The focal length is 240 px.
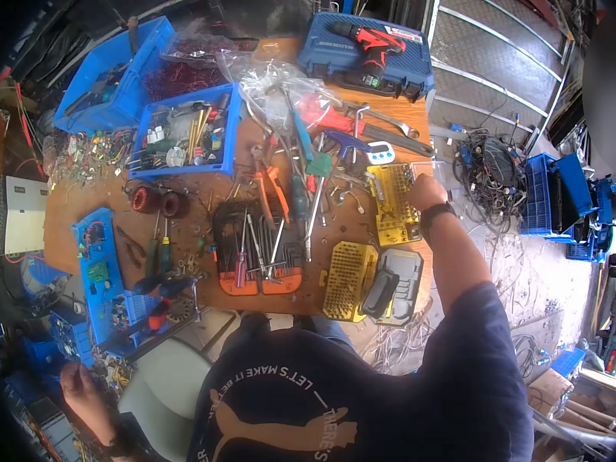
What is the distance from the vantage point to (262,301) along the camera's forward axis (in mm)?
527

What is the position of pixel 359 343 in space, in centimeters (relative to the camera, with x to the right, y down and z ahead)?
(26.8, 60.4, 114.4)

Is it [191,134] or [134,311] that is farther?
[134,311]

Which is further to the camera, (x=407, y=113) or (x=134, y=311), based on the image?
(x=134, y=311)

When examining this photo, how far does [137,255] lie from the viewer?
0.55 metres

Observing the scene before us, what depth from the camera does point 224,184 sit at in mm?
543

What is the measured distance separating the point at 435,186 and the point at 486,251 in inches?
46.07

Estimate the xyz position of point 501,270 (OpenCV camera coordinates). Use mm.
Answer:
(1275, 259, 1165)

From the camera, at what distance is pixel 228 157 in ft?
1.48

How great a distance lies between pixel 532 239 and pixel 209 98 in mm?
1950

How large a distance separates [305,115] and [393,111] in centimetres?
23.6

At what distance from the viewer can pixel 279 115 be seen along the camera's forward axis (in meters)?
0.51

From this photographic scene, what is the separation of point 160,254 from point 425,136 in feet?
2.49

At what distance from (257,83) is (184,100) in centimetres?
19.7

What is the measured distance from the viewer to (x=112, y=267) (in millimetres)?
541

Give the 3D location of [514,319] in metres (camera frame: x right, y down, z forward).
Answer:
(1.464, 0.638, 1.109)

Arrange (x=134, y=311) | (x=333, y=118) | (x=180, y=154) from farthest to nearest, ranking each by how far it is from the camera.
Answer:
(x=134, y=311) → (x=333, y=118) → (x=180, y=154)

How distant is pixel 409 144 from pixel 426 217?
24.8 cm

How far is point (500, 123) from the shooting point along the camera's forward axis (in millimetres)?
1014

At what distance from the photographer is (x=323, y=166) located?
0.48 meters

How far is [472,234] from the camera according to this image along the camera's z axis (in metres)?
1.17

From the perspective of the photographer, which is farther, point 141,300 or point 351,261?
point 141,300

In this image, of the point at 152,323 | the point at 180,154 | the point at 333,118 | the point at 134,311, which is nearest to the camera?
the point at 152,323
